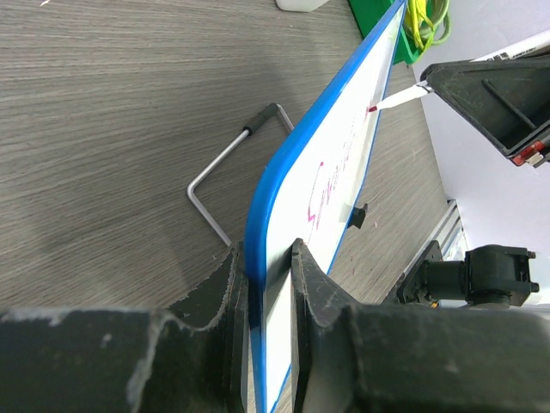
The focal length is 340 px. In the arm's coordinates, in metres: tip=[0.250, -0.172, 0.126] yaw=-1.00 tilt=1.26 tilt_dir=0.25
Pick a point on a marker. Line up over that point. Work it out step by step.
Marker: at (529, 42)
Where the gripper would land: (148, 265)
Error right in the image ~ 0.163 m
Error up in the image ~ 0.151 m
Image right, in the arm's axes = (cos(yaw), sin(yaw)) = (cos(-1.00), sin(-1.00)) = (0.540, -0.841)
Image up, in the arm's axes = (-sin(yaw), cos(yaw)) = (0.841, 0.540)
Move = error right * image right + error up * image up = 0.163 * (0.540, -0.841) + 0.151 * (0.841, 0.540) = (0.215, -0.056) m
Target = tip + move = (0.250, -0.172) + (0.215, -0.056) = (0.465, -0.228) m
Distance to move = sqrt(0.215**2 + (-0.056)**2) = 0.222 m
Lined up to begin with (within 0.02 m)? 0.222 >= 0.02, so no
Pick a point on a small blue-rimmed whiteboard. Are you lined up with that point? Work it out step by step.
Small blue-rimmed whiteboard: at (310, 184)
Where the gripper would land: (148, 265)
Error right in the image ~ 0.003 m
Error up in the image ~ 0.025 m
Image right, in the arm's axes = (cos(yaw), sin(yaw)) = (cos(-1.00), sin(-1.00)) = (0.540, -0.841)
Image up, in the arm's axes = (-sin(yaw), cos(yaw)) = (0.841, 0.540)
Move = error right * image right + error up * image up = 0.003 * (0.540, -0.841) + 0.025 * (0.841, 0.540) = (0.023, 0.011) m
Target = tip + move = (0.250, -0.172) + (0.023, 0.011) = (0.273, -0.161) m
Distance to move = sqrt(0.023**2 + 0.011**2) = 0.025 m
Lined up (within 0.02 m)? 0.025 >= 0.02, so no
